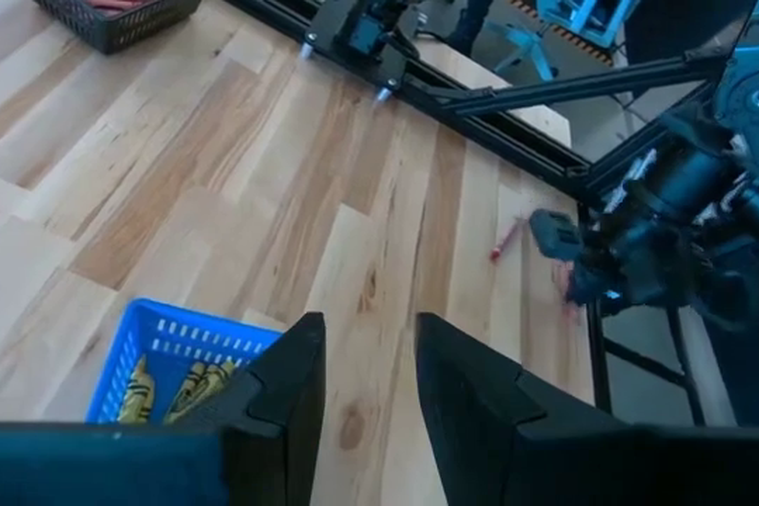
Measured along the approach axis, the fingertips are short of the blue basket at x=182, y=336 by 0.163 m.
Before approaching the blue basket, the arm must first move 0.109 m left and 0.094 m down.
